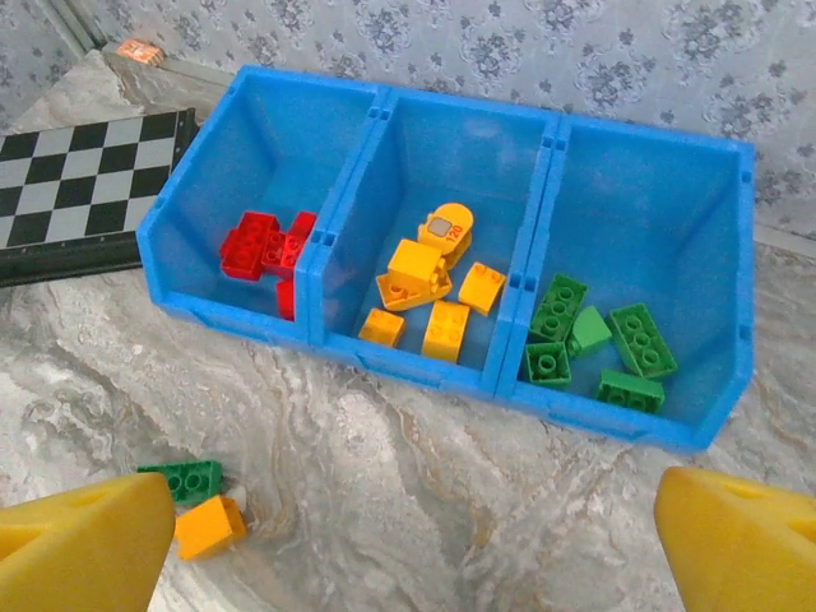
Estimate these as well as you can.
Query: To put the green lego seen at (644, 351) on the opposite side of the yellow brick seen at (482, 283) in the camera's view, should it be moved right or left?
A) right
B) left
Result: B) left
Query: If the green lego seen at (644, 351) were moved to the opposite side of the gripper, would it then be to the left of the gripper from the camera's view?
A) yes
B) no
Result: A) yes
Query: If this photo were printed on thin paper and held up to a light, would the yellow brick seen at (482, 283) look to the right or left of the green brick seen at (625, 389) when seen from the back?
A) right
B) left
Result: A) right
